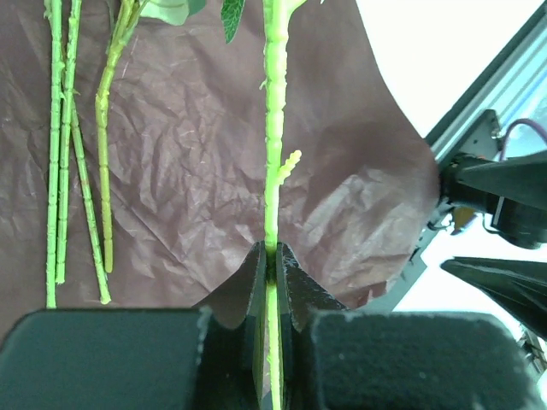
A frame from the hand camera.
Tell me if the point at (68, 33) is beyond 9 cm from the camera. yes
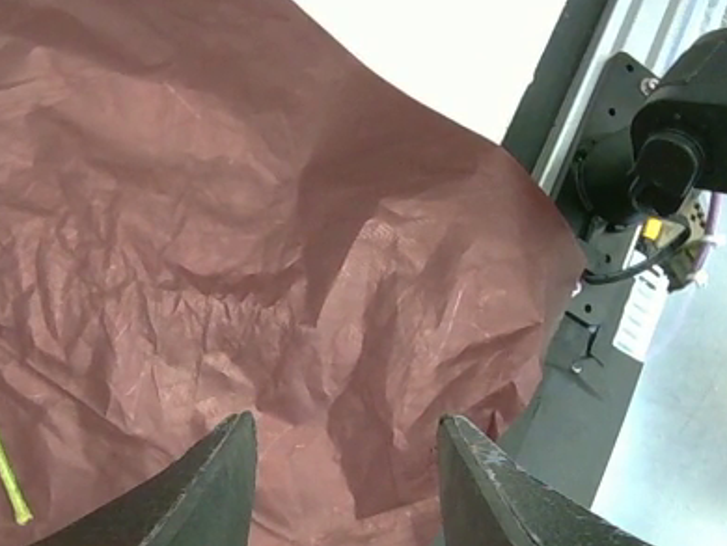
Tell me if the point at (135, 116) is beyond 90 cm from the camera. no
